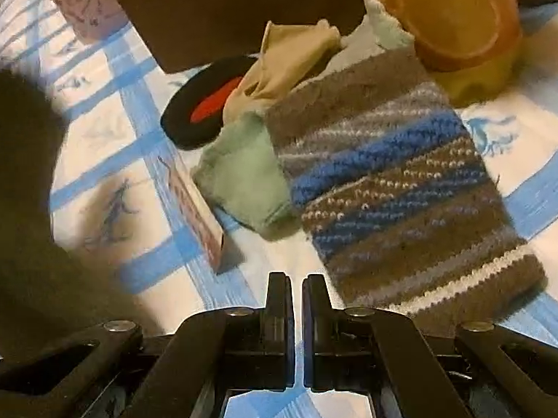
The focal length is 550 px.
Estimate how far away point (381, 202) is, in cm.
25.3
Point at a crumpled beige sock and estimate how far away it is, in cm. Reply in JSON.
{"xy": [288, 69], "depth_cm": 35.5}
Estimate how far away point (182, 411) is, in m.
0.070
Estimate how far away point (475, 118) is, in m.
0.309
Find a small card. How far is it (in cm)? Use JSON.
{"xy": [201, 214], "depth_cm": 30.2}
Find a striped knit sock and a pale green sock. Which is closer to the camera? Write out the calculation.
Striped knit sock: pixel (397, 178), depth ≈ 25.5 cm
Pale green sock: pixel (244, 178), depth ≈ 30.5 cm
Compare the depths: 25.5 < 30.5
Closer to the camera: striped knit sock
